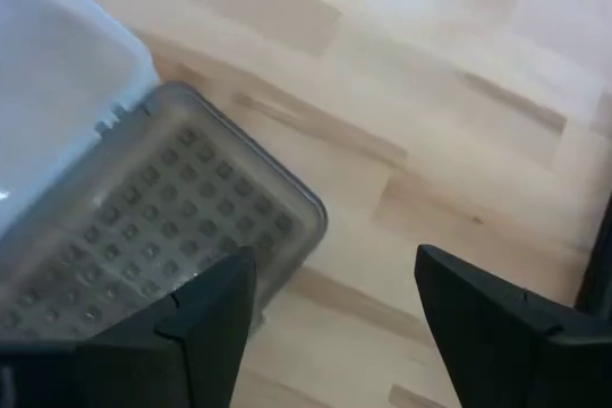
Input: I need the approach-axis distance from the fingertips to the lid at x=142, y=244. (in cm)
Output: 11.2 centimeters.
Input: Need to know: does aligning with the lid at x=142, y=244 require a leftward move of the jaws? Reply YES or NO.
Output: YES.
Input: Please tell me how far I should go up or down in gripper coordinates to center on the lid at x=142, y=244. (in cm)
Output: 5.0 centimeters down.
